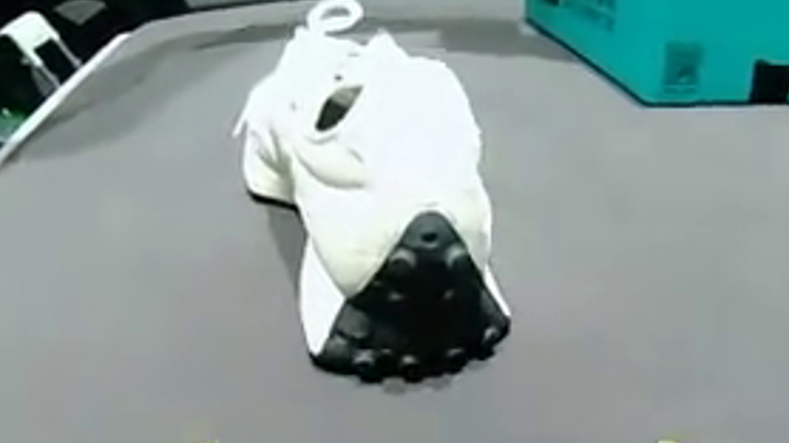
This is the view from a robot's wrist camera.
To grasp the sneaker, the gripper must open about 8 centimeters.
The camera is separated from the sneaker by 23 centimeters.
